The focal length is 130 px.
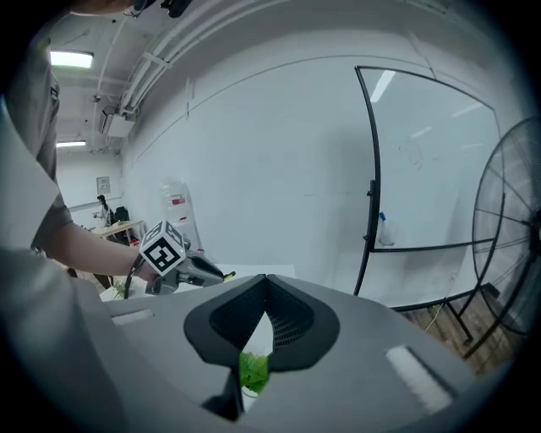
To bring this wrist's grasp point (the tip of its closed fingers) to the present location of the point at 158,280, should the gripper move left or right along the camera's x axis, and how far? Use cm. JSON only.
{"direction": "left", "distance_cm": 23.9}

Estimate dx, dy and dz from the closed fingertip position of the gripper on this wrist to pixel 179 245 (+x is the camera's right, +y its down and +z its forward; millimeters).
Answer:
(-169, 10, 109)

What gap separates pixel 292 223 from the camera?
926 mm

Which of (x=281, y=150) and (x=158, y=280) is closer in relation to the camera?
(x=158, y=280)

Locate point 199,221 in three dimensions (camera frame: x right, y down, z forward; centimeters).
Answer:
(-78.3, 9.5, 132.2)

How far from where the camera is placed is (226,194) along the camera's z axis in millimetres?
1099

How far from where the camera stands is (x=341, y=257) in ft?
2.742

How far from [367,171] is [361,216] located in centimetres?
29.1

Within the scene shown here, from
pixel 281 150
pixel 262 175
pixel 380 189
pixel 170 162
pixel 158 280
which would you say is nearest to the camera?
pixel 158 280

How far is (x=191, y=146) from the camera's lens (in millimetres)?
1165

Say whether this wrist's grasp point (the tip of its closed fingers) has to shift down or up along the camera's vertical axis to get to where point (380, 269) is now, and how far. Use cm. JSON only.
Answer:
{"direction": "down", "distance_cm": 36.0}

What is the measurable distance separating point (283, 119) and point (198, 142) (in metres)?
0.901

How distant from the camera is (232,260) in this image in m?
1.244

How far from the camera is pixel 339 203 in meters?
0.776

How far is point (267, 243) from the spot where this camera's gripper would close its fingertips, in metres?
0.958

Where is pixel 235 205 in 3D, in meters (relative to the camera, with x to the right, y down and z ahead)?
(-0.301, -0.074, 1.088)

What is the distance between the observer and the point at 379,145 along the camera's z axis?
0.397 m

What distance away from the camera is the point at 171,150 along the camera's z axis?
4.347ft

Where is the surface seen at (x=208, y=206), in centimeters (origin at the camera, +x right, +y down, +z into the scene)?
(-62.5, -6.9, 122.1)

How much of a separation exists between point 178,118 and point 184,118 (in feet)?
0.509

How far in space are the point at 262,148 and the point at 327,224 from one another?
0.724 meters

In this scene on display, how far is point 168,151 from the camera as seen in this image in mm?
1349

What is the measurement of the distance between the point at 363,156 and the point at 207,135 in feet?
4.317

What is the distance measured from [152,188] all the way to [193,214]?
1252 mm

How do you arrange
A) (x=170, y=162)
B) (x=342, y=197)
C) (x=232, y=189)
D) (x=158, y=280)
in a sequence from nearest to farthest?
(x=158, y=280), (x=342, y=197), (x=232, y=189), (x=170, y=162)

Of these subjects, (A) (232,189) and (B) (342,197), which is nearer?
(B) (342,197)

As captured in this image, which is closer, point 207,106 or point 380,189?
point 380,189
